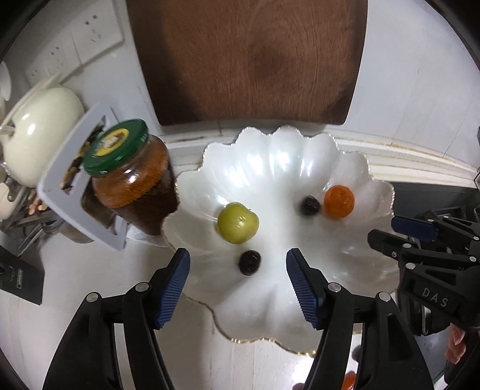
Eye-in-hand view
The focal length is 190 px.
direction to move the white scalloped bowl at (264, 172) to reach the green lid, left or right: left
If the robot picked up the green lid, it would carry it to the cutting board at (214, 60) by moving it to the right in the frame.
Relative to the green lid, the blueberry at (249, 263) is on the right in the image.
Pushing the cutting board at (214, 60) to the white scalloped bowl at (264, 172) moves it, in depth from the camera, farther
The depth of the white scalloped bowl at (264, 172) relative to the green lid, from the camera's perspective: farther.
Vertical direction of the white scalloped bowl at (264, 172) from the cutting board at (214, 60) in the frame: down
